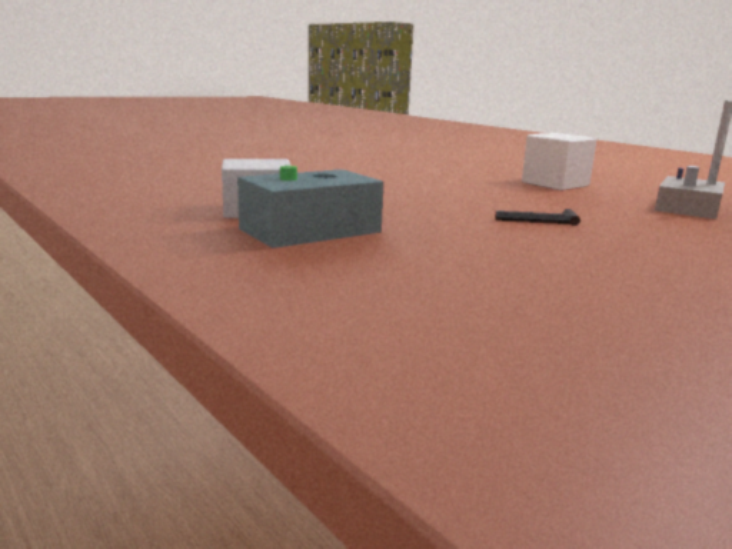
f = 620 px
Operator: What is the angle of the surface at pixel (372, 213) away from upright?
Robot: Around 0 deg.
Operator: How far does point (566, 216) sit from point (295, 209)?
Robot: Around 20.4cm.
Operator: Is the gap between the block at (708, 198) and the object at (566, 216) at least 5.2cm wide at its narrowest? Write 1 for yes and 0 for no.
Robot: 1
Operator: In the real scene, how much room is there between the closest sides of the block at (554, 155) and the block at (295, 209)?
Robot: Around 23.6cm.
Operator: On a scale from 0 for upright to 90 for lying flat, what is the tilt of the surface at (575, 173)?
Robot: Around 0 deg.
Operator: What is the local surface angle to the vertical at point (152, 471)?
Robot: Around 90 deg.
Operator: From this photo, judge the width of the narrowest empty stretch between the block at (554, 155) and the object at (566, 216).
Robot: Around 11.0cm.
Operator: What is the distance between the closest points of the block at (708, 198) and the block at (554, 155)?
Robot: Around 6.9cm.
